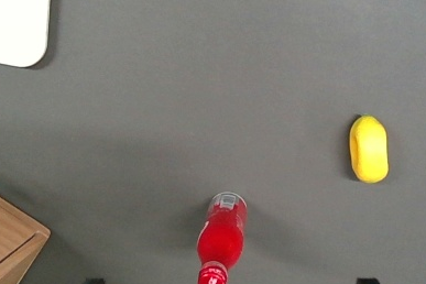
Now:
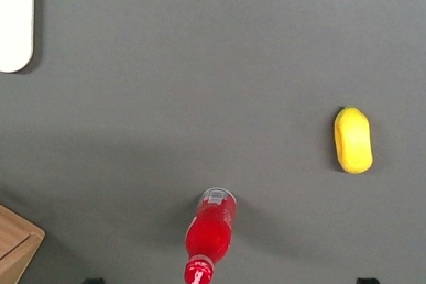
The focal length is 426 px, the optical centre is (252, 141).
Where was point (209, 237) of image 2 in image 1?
[222, 243]
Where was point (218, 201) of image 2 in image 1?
[230, 206]
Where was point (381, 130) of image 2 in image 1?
[397, 140]
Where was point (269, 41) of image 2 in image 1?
[287, 45]
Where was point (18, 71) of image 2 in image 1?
[30, 66]
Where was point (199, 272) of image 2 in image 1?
[214, 279]
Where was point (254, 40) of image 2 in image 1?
[273, 44]
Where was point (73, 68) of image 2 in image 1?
[87, 66]
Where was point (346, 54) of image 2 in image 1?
[365, 62]
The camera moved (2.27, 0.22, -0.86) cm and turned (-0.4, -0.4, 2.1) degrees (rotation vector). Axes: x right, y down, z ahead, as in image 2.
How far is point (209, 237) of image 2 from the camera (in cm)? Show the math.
Same point in image 1: (222, 243)
Lens distortion: small
Without the rotation = (222, 243) rotated by (0.4, 0.4, -2.1) degrees = (229, 241)
Parallax in x = 229 - 209 = 20 px
Pixels from centre = 229 - 252 = -23 px
Depth = (focal length * move right - pixels from centre * move ahead) / parallax = (426 * 2.27 - (-23) * (-0.86)) / 20 = (967.02 - 19.78) / 20 = 947.24 / 20 = 47.4 cm
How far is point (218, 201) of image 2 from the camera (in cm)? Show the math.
Same point in image 1: (230, 206)
Lens distortion: small
Without the rotation = (230, 206) rotated by (0.4, 0.4, -2.1) degrees = (235, 204)
Parallax in x = 235 - 218 = 17 px
Pixels from centre = 235 - 252 = -17 px
Depth = (focal length * move right - pixels from centre * move ahead) / parallax = (426 * 2.27 - (-17) * (-0.86)) / 17 = (967.02 - 14.62) / 17 = 952.4 / 17 = 56.0 cm
